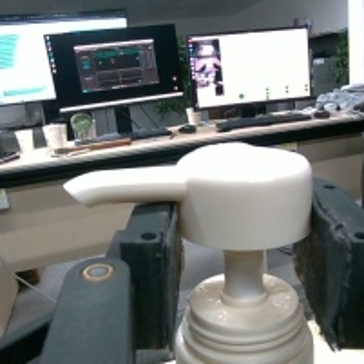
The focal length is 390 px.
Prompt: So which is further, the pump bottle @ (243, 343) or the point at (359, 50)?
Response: The point at (359, 50)

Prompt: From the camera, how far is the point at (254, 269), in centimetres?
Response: 9.4 centimetres

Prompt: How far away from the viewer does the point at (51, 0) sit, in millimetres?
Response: 5140 millimetres

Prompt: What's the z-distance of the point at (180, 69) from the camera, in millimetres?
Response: 1899 millimetres

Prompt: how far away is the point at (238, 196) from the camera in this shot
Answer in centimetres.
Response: 8.4 centimetres

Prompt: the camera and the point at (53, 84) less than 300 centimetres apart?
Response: Yep

